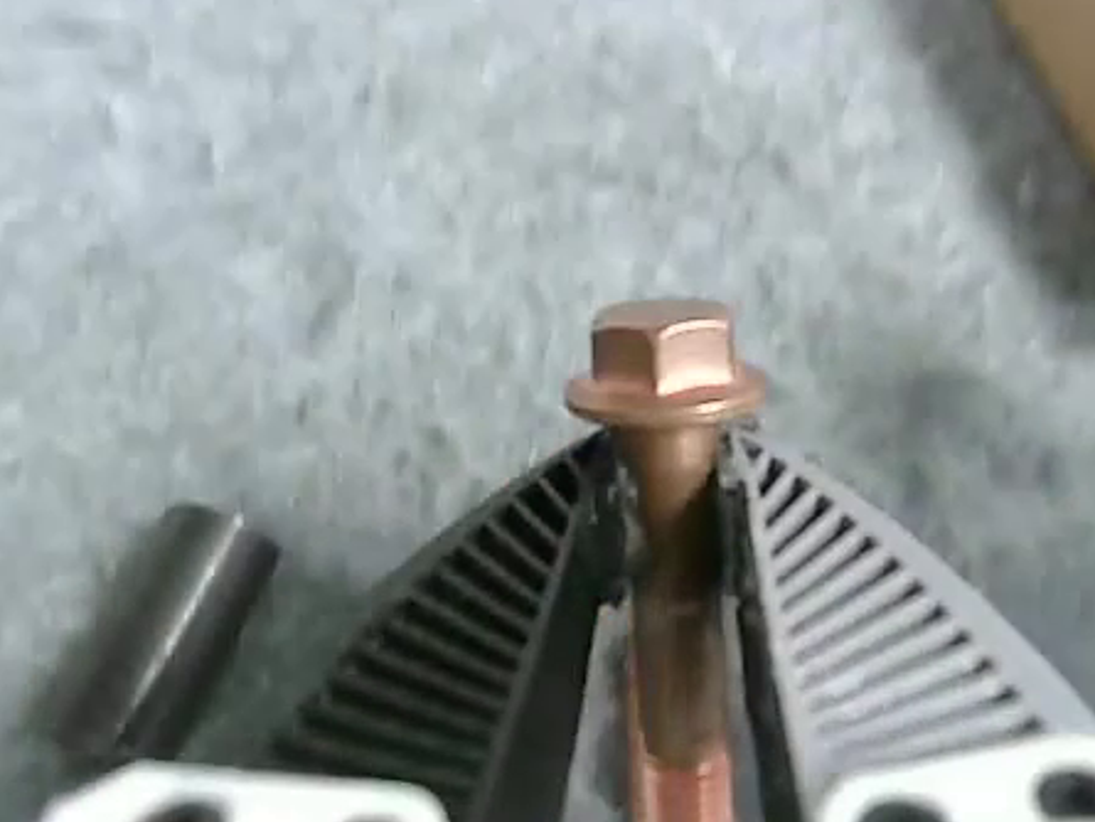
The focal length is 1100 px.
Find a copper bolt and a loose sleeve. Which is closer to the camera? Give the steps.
Copper bolt: pixel (665, 360), depth ≈ 11.4 cm
Loose sleeve: pixel (158, 633), depth ≈ 14.6 cm
Compare the depths: 11.4 < 14.6
Answer: copper bolt
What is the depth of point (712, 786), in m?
0.129
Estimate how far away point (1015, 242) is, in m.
0.219
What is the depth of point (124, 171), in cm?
20.2
